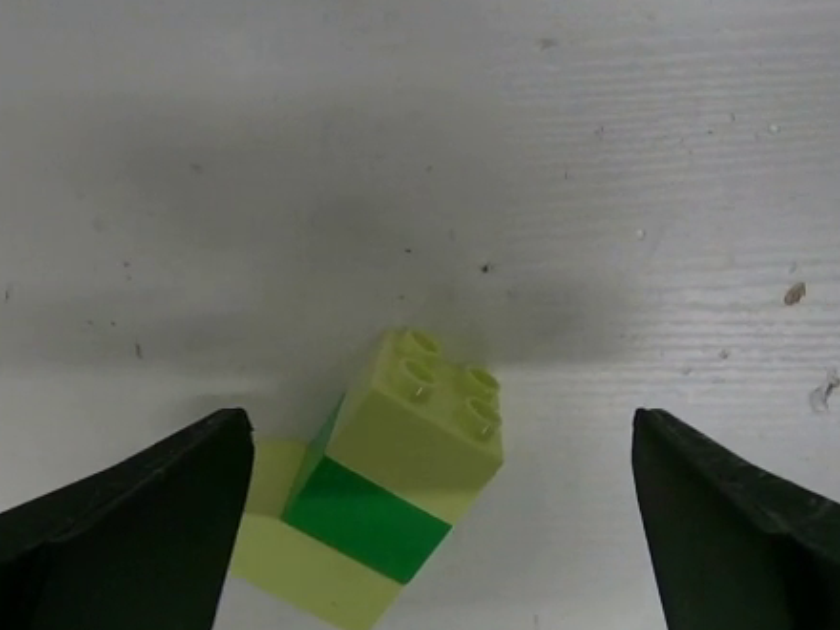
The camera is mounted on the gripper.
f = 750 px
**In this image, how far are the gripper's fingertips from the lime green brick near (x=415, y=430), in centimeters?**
0.5

